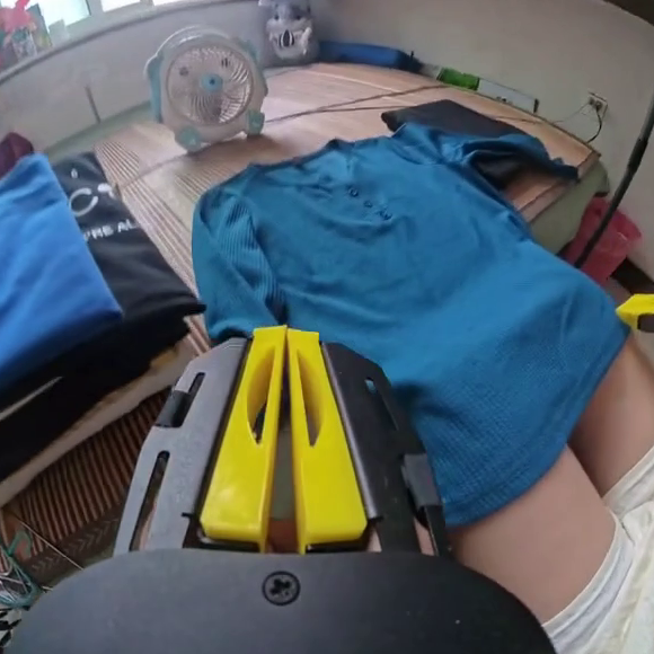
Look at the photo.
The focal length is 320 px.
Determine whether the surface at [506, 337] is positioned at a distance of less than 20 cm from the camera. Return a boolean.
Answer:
False
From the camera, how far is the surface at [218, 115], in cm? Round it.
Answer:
76 cm
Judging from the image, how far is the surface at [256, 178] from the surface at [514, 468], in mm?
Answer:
670 mm
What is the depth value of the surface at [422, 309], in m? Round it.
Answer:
0.45 m
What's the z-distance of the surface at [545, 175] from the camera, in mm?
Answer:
734 mm
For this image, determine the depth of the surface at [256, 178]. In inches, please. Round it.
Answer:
25 in
